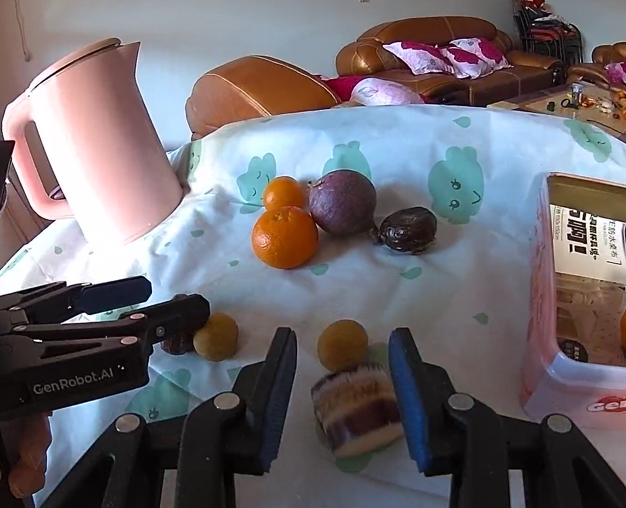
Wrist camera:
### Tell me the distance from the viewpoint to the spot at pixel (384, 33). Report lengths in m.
About 2.15 meters from the camera.

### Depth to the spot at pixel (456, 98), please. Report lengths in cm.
Around 181 centimeters.

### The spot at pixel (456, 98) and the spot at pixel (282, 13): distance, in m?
Approximately 1.36 meters.

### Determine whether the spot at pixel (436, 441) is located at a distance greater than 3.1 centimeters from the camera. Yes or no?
yes

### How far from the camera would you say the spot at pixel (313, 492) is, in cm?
It's roughly 12 centimeters from the lens.

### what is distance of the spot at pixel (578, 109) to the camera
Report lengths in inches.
Depth: 46 inches.

